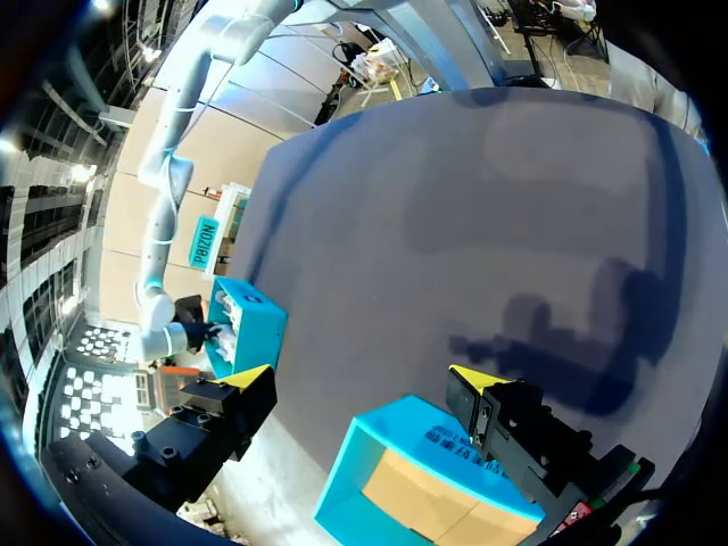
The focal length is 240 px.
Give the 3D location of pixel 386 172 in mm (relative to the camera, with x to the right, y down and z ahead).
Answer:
(54, -236, 494)

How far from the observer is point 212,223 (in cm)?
159.1

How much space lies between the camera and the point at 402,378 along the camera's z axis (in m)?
0.39

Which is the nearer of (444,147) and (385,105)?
(444,147)

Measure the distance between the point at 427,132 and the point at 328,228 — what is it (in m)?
0.33

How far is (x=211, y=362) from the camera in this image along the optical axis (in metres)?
0.70

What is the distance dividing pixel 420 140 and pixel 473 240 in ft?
0.86

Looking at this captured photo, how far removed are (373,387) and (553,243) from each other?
39.4cm

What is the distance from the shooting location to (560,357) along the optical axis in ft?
0.76

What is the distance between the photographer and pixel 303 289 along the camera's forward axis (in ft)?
2.02

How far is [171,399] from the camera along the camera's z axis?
90.59 inches

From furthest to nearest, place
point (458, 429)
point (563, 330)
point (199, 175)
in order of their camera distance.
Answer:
point (199, 175)
point (458, 429)
point (563, 330)

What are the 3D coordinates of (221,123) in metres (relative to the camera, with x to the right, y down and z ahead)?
(-1.275, -1.412, 1.565)

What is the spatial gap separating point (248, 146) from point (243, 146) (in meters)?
0.05

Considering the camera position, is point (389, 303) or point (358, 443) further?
point (389, 303)

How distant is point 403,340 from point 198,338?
2.262 feet

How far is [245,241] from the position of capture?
0.98 meters

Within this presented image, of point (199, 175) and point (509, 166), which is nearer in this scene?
point (509, 166)

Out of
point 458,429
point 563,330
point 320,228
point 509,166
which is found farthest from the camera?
point 320,228

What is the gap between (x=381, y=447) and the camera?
350mm

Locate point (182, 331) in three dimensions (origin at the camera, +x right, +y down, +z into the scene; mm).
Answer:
(-578, 170, 605)

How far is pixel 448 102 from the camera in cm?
40.6

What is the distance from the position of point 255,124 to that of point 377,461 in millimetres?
2538
